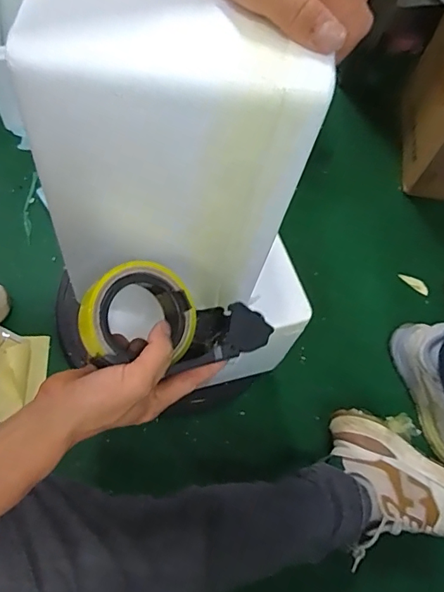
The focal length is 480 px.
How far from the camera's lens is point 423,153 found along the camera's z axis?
1004 millimetres

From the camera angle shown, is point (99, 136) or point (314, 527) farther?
point (314, 527)

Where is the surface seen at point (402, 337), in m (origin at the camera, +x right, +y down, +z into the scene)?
(0.290, 0.074, 0.838)

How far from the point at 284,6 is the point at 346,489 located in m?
0.561

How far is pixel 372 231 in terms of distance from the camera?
3.256 feet

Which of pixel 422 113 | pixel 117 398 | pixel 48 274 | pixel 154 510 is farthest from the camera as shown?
pixel 422 113

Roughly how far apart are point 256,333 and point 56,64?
0.252 metres

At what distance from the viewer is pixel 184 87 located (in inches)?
11.94

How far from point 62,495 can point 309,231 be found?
71.6 centimetres

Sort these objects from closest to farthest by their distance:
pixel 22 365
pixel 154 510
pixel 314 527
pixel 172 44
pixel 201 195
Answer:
pixel 172 44, pixel 201 195, pixel 154 510, pixel 314 527, pixel 22 365

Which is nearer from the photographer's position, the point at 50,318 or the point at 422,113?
the point at 50,318

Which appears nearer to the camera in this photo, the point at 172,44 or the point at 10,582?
the point at 172,44

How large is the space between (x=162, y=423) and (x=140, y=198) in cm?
45.2

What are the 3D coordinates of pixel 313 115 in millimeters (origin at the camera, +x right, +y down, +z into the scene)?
(52, -109, 310)

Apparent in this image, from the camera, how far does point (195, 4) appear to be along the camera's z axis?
1.066 ft

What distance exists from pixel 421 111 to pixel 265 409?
0.659 m

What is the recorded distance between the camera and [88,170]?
0.381 m

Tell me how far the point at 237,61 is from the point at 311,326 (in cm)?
61.5

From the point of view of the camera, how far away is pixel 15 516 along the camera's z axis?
1.222 feet

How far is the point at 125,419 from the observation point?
1.173 ft

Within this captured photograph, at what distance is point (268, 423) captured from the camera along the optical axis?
30.38 inches

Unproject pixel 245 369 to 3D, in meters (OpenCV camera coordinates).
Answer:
(0.029, 0.119, 0.750)

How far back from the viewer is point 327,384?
0.813 meters
